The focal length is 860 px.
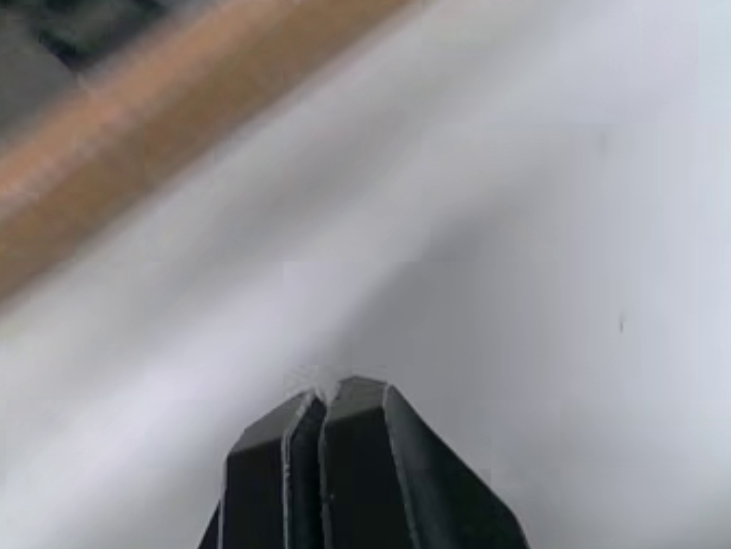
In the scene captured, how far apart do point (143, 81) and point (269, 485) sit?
7.1 centimetres

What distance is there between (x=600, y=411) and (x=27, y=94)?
0.093 meters

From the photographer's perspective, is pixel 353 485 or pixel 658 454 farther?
pixel 658 454

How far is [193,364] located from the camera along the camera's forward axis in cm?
12.6

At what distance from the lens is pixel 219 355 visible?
12.7 centimetres

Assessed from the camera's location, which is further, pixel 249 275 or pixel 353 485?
pixel 249 275

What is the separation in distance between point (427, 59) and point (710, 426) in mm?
74

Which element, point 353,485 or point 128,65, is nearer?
point 353,485

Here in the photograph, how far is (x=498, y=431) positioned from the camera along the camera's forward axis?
0.398ft

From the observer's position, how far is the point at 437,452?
0.256ft

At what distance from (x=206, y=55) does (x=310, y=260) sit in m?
0.034

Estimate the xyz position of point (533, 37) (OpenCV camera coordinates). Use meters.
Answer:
(0.028, -0.040, 0.153)

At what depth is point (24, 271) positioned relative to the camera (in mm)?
128

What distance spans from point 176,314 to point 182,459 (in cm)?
2.2

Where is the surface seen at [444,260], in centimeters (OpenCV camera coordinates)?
(1.2, -0.2, 13.3)

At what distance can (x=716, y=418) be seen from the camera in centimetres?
12.3

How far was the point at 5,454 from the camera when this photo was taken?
118 millimetres

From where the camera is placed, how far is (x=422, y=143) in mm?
142

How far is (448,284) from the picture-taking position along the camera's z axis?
0.132m

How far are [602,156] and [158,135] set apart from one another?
71 mm

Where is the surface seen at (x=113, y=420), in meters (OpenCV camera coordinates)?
(-0.037, 0.022, 0.122)
